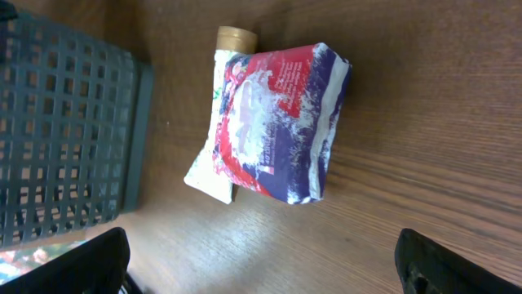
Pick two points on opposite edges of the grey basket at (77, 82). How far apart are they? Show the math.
Actual size ≈ 34.4 cm
Edge pixels: (76, 31), (76, 229)
Apparent size = 229 - 31 = 198 px
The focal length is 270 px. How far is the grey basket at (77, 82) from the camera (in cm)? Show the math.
Distance = focal length × actual size / apparent size = 270 × 34.4 / 198 = 46.9 cm
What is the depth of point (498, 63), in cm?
17.1
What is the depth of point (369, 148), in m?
0.227
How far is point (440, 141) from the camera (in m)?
0.191
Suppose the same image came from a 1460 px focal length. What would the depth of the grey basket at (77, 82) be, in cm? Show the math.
Distance = focal length × actual size / apparent size = 1460 × 34.4 / 198 = 253.7 cm
